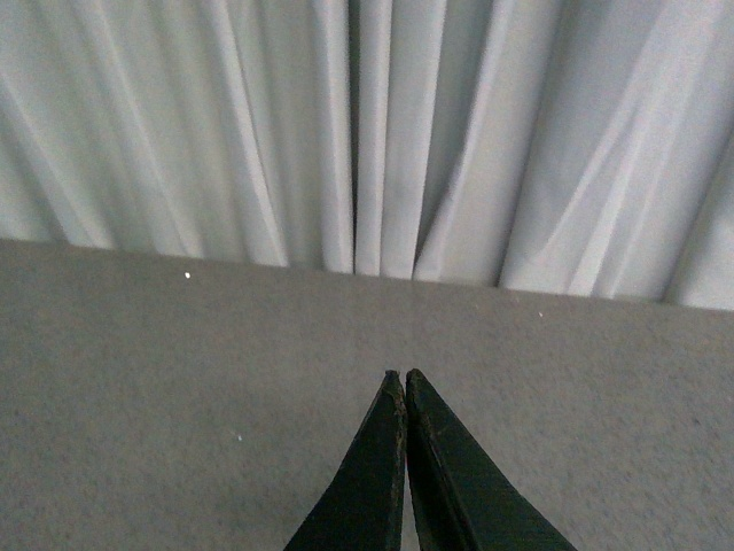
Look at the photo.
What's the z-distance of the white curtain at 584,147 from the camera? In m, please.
Maybe 0.387 metres.

